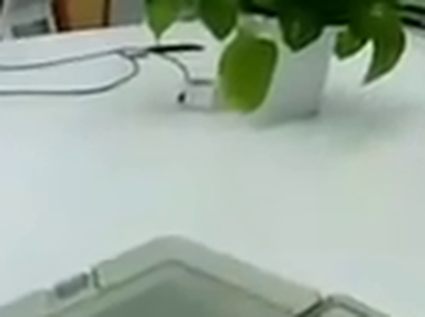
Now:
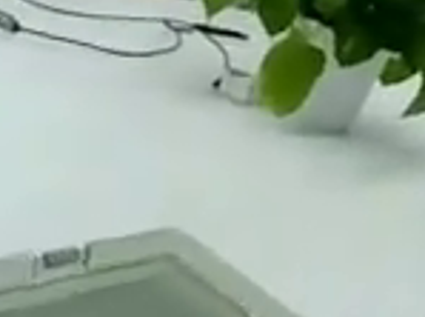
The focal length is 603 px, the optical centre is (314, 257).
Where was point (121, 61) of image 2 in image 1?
[85, 99]
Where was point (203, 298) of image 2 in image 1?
[212, 290]
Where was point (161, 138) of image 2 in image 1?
[140, 160]
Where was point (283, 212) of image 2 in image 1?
[270, 199]
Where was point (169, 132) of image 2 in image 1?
[147, 152]
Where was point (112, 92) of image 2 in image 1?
[85, 129]
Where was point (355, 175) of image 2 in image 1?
[331, 150]
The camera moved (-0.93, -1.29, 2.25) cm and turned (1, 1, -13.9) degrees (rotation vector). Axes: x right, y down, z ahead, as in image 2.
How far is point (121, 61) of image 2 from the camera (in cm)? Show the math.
Match in image 1: (85, 99)
Lens distortion: too large to triangulate
Depth ≈ 69.1 cm
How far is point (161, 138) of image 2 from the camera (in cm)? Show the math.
Match in image 1: (140, 160)
Lens distortion: too large to triangulate
Depth ≈ 53.6 cm
